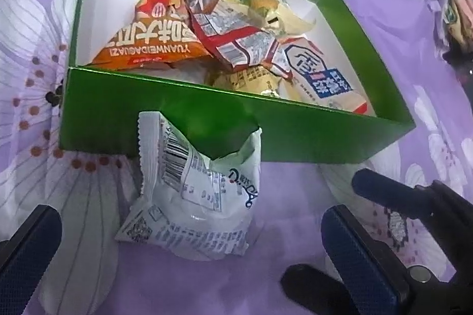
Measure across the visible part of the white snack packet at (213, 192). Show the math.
Actual size: about 5.4 cm
Endpoints: (143, 179), (254, 200)
Size in pixels = sqrt((254 - 143)^2 + (200 - 179)^2) = 113 px
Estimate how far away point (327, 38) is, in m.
0.327
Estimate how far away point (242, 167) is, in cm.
14.9
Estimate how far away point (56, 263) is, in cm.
12.7
